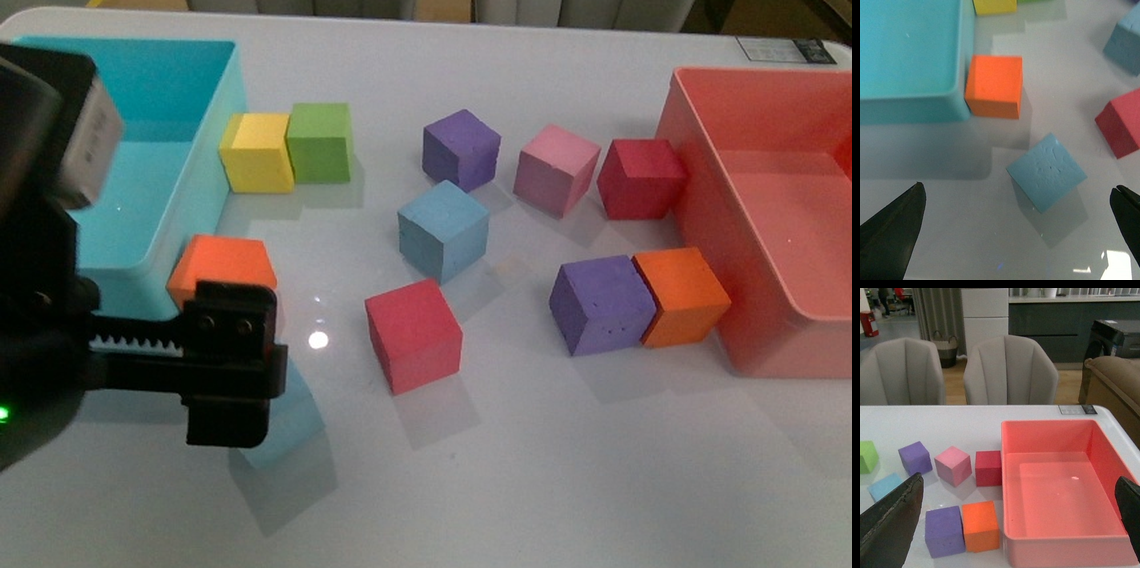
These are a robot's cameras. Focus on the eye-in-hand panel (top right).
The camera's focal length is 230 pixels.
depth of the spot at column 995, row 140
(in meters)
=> 0.318
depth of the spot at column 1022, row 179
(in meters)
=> 0.235
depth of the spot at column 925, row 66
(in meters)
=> 0.356
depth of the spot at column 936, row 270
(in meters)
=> 0.279
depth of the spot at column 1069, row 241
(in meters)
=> 0.275
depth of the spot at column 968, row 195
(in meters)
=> 0.301
